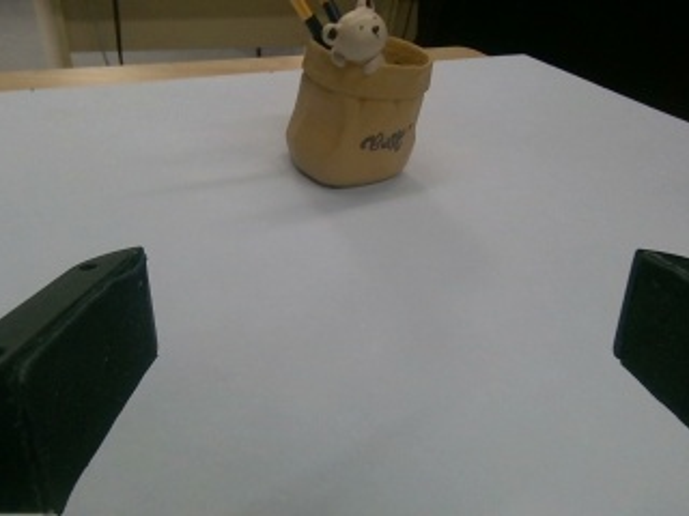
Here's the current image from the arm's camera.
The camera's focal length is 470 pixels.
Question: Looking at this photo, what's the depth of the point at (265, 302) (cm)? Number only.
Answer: 21.1

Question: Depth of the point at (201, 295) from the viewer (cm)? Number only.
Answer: 20.8

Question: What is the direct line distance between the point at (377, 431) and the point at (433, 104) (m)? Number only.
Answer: 0.355

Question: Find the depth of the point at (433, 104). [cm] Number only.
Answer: 44.7

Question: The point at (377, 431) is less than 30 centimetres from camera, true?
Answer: Yes

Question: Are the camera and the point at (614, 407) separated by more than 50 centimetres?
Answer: No

